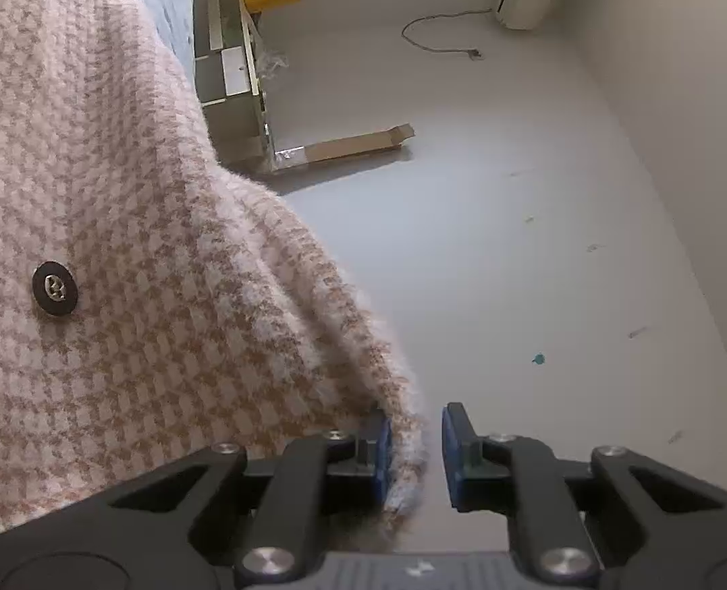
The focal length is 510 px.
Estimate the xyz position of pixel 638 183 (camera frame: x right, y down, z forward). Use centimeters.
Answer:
(159.7, -66.9, 260.5)

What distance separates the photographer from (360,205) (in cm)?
236.8

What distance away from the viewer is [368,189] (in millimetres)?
2403

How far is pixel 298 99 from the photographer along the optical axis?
2517 mm

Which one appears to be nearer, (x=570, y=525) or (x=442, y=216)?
(x=570, y=525)

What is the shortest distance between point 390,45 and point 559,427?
2.293m

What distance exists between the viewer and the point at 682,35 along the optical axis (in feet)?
6.538

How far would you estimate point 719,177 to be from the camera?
2068 mm

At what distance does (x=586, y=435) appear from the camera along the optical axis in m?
2.092

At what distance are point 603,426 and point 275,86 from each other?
2378 millimetres

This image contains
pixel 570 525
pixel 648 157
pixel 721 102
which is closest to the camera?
pixel 570 525

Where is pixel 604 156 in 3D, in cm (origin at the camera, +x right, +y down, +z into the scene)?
(138.9, -82.3, 264.2)

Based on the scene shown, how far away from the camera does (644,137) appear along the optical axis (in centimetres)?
253.6

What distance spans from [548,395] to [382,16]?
7.657 feet

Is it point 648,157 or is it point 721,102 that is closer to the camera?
point 721,102

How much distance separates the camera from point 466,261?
232.7cm

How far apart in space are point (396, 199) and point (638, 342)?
1.411 meters

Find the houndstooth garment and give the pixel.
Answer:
(77, 173)
